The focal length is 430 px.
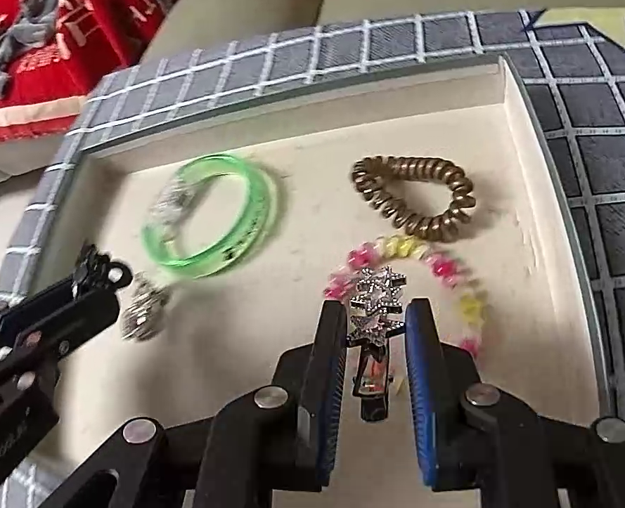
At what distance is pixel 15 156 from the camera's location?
1147 millimetres

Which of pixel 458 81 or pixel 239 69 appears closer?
pixel 458 81

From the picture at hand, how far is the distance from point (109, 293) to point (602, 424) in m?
0.191

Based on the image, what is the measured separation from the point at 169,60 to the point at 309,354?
372 mm

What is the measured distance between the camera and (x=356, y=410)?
16.7cm

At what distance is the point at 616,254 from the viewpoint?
0.518 feet

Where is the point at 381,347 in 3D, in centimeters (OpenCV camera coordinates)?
(1.9, 2.7, 12.2)

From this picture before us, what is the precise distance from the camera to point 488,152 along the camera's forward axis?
8.01 inches

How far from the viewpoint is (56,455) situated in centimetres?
20.8

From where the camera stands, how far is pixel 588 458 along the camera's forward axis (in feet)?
0.190

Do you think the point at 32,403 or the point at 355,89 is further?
the point at 355,89

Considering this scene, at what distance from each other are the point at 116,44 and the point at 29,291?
2.122 feet

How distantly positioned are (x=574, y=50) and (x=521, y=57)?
1.50 inches

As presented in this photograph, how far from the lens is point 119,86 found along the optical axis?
1.262 ft

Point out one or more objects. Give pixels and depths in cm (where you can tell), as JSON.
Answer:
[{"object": "rhinestone heart charm", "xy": [142, 310], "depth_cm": 22.4}, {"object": "bronze spiral hair tie", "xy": [420, 193]}, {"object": "green bangle", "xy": [216, 218]}, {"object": "shallow cream tray", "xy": [495, 119], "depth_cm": 21.1}, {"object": "pink-and-yellow bead bracelet", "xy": [454, 271]}, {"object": "rhinestone star hair clip", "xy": [376, 310], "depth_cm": 13.0}]

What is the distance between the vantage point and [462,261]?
182mm

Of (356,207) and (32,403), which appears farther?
(356,207)

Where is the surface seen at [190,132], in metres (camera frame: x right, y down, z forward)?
(-0.079, -0.074, 0.258)
